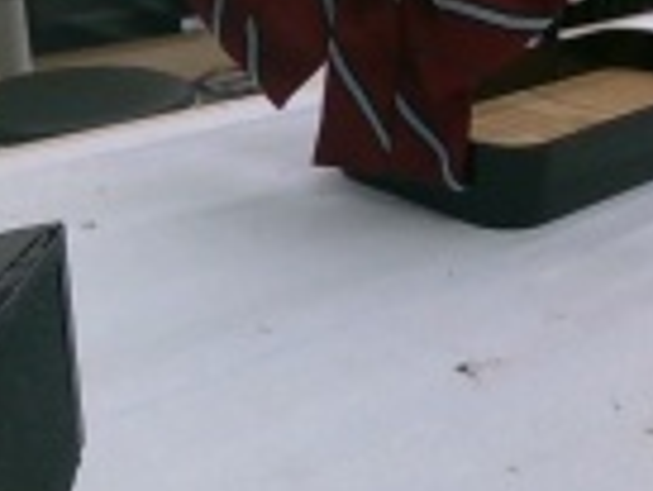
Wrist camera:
> Determine whether the spot at (269, 393) is positioned at a distance of less than 6 inches from the camera. Answer in JSON.
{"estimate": false}
> Estimate the distance from the camera to the spot at (112, 250). (in inches) Answer in JSON.
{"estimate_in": 13.4}
> Has the spot at (583, 402) got more than 25 inches of space between it and the camera? Answer in JSON.
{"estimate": false}
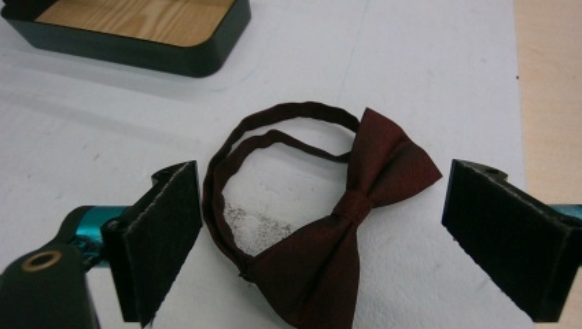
> Determine whether the spot at (450, 277) is positioned at a distance of less than 4 inches from the camera. Answer in JSON.
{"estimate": false}
> Estimate the distance from the camera to the spot at (379, 144). (in inches) Answer in JSON.
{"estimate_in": 6.4}
> Has the spot at (420, 193) got more than 12 inches of space between it and the camera? Answer in JSON.
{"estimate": false}
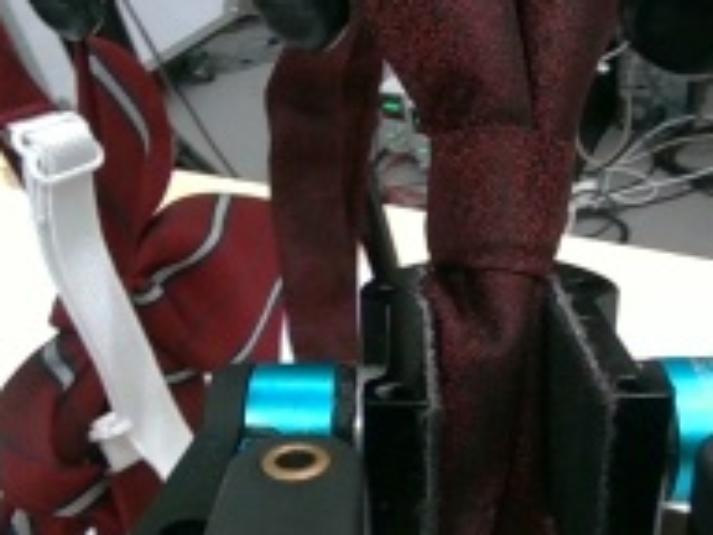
> Determine whether the spot at (648, 529) is positioned at a distance of less than 5 inches from the camera. Answer in JSON.
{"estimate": true}
> Estimate the distance from the camera to the spot at (57, 176). (in inches) Answer in JSON.
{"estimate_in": 5.7}
> Has the spot at (547, 488) got more than 6.3 inches of space between it and the camera? Answer in JSON.
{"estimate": false}
